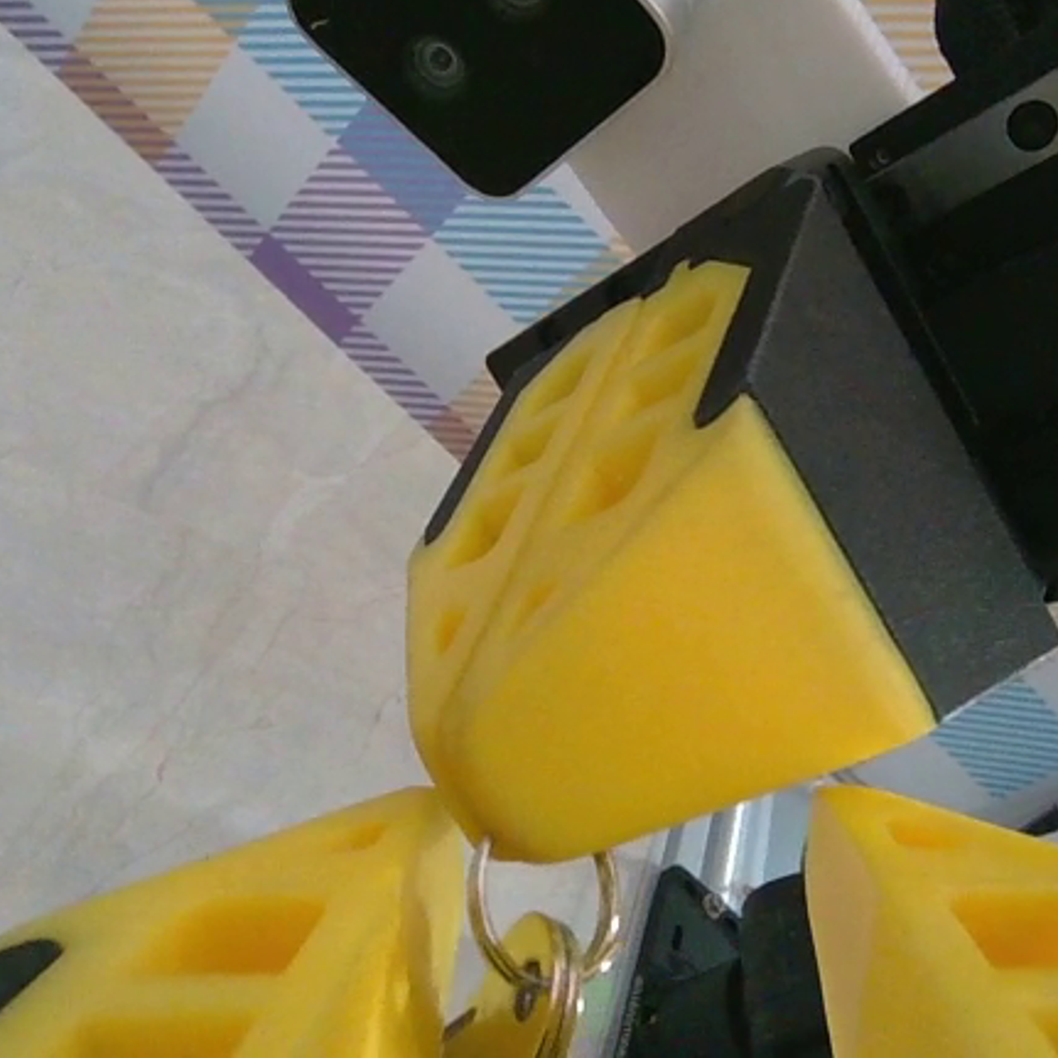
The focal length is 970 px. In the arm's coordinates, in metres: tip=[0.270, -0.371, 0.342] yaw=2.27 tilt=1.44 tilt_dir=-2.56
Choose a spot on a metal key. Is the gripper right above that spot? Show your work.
Metal key: at (529, 1019)
Spot straight below the gripper: (634, 836)
Error right in the image ≈ -0.008 m
Error up in the image ≈ -0.018 m
Image right, in the arm's axes = (cos(yaw), sin(yaw)) = (cos(2.27), sin(2.27)) = (-0.644, 0.765)
Image up, in the arm's axes = (-sin(yaw), cos(yaw)) = (-0.765, -0.644)
Move = error right * image right + error up * image up = -0.008 * (-0.644, 0.765) + (-0.018) * (-0.765, -0.644) = (0.019, 0.005) m
Goal = tip + move = (0.270, -0.371) + (0.019, 0.005) = (0.289, -0.366) m
Distance to move = sqrt(0.019^2 + 0.005^2) = 0.01965 m
Lined up (within 0.02 m)? 0.01965 < 0.02, so yes
